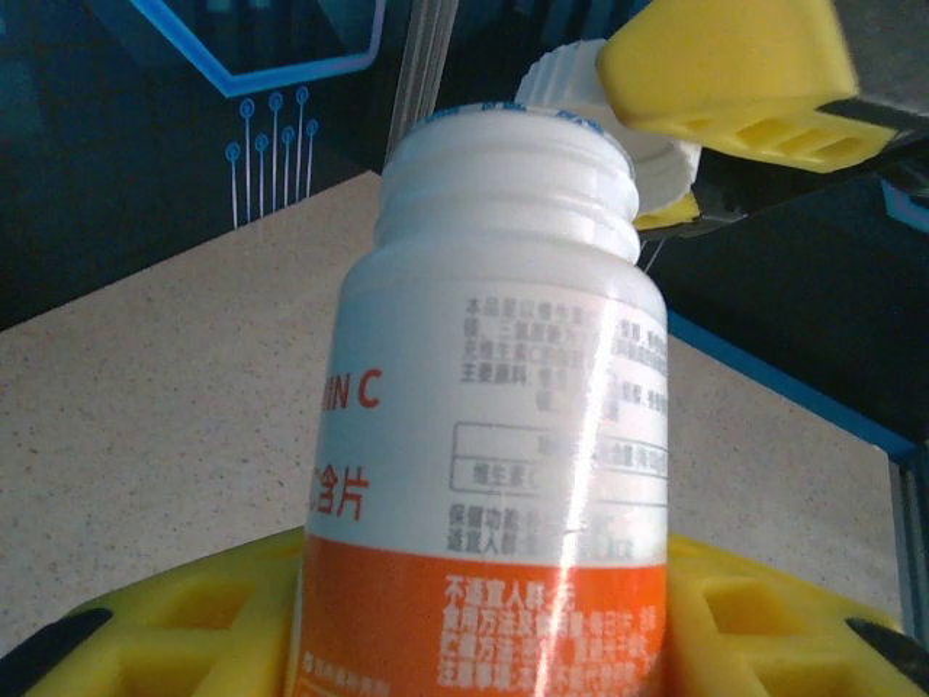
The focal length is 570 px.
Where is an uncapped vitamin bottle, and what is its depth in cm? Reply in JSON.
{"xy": [495, 362], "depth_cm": 5.3}
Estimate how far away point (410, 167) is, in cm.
6.5
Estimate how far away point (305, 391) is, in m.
0.46
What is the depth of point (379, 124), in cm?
72.6
